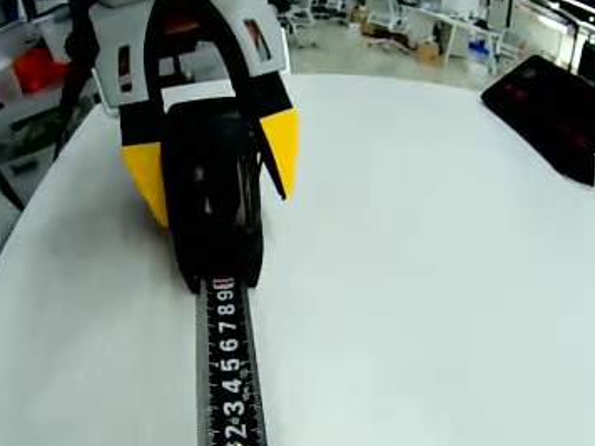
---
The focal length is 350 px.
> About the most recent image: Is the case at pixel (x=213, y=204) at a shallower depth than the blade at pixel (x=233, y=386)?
No
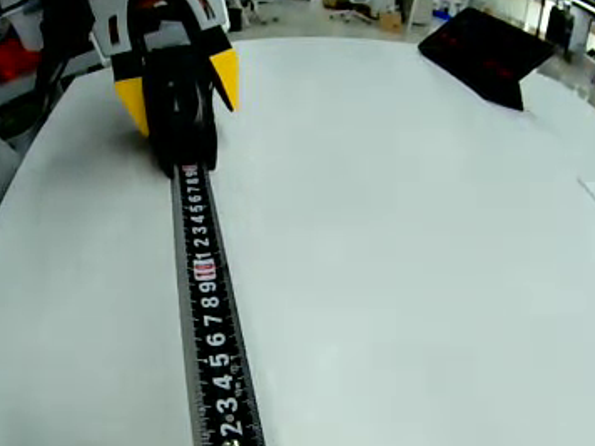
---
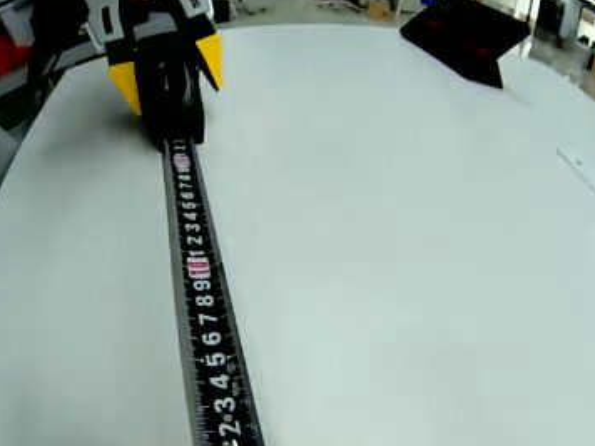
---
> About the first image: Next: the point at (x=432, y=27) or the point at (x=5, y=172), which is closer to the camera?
The point at (x=5, y=172)
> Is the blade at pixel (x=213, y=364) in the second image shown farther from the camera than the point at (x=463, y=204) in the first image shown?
No
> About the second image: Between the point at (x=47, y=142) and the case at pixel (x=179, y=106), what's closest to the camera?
The case at pixel (x=179, y=106)
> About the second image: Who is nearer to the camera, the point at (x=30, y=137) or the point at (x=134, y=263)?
The point at (x=134, y=263)
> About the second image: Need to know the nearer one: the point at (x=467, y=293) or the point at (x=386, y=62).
The point at (x=467, y=293)
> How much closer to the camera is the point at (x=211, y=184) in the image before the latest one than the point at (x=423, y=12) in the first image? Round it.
362cm
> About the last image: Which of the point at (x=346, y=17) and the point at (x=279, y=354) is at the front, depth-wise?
The point at (x=279, y=354)
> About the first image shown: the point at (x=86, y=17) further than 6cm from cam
Yes
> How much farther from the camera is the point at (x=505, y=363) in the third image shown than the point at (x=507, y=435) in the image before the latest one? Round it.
3cm
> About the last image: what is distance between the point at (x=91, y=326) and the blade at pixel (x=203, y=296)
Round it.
Roughly 6cm
